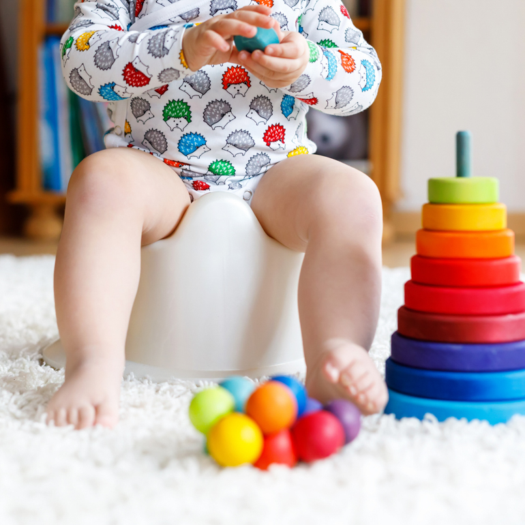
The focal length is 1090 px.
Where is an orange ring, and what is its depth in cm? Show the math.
Position in the image: (466, 244)
Edge pixels: (416, 243), (515, 244)
Size in the image = √((515 − 416)² + (244 − 243)²) = 99 px
Actual size ≈ 8.0 cm
Distance from the camera = focal length × actual size ÷ size in the image = 1090 × 8.0 ÷ 99 = 88.1 cm
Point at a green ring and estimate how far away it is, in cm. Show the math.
Position in the image: (463, 190)
Edge pixels: (427, 190), (498, 190)
Size in the image = 498 − 427 = 71 px
Actual size ≈ 5.7 cm
Distance from the camera = focal length × actual size ÷ size in the image = 1090 × 5.7 ÷ 71 = 87.5 cm
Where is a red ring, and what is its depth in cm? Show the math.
Position in the image: (466, 271)
Edge pixels: (411, 271), (519, 272)
Size in the image = √((519 − 411)² + (272 − 271)²) = 108 px
Actual size ≈ 8.7 cm
Distance from the camera = focal length × actual size ÷ size in the image = 1090 × 8.7 ÷ 108 = 87.8 cm
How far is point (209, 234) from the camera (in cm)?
109.3
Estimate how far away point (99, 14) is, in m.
1.18
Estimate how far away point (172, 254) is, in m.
1.10
